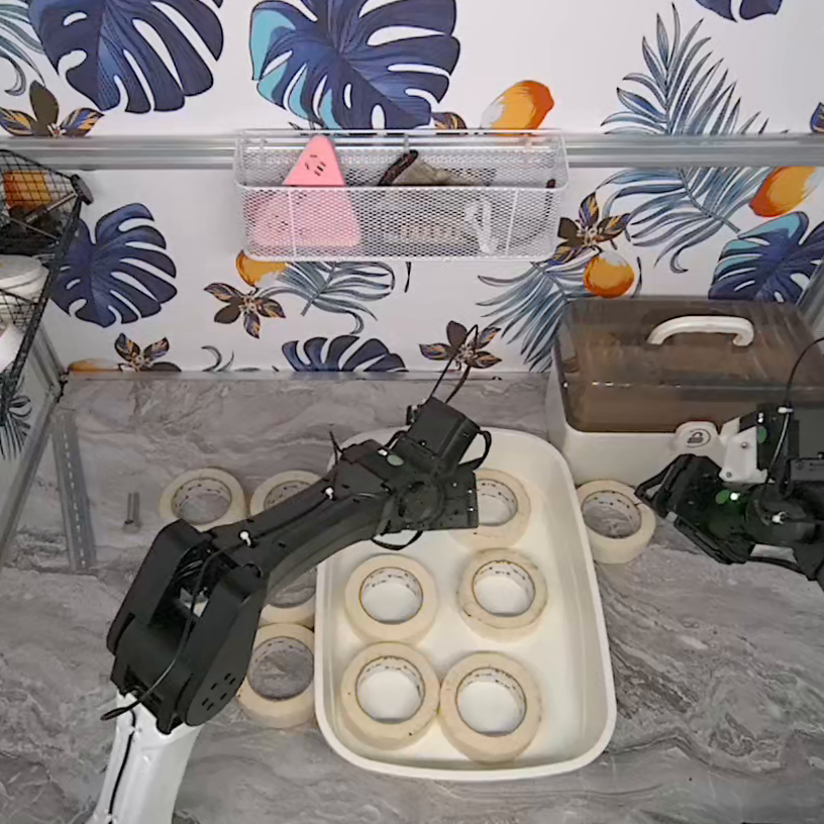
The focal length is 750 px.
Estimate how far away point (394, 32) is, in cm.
85.2
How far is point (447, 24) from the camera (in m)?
0.850
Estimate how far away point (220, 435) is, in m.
1.159
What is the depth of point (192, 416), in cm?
117.6
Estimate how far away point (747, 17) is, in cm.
84.6
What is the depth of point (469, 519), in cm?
86.7
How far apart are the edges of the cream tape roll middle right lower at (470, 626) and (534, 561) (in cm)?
12.0
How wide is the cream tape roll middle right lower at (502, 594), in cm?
11.0
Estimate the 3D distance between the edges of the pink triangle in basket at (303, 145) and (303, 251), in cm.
12.4
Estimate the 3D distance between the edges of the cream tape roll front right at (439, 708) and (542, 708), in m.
0.118
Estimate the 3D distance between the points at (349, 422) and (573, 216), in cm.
44.0
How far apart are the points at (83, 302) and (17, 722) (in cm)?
62.0
